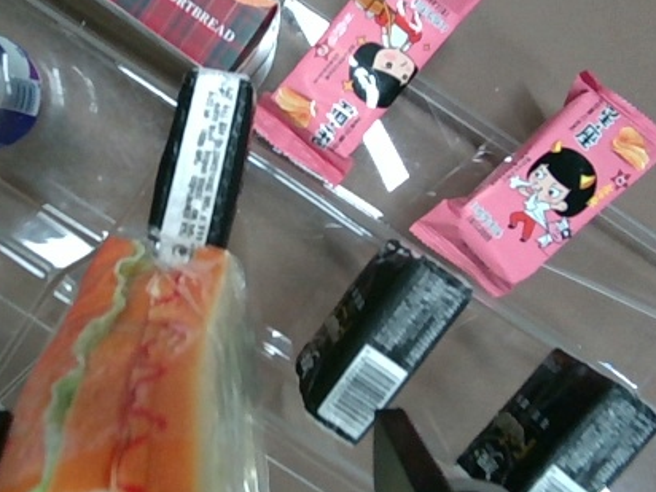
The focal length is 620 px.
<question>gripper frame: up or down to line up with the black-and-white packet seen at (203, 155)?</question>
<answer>Shift up.</answer>
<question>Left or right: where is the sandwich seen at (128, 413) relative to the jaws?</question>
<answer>My answer: left.</answer>
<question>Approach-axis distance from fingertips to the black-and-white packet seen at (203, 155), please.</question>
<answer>74 millimetres in the pointing direction.</answer>
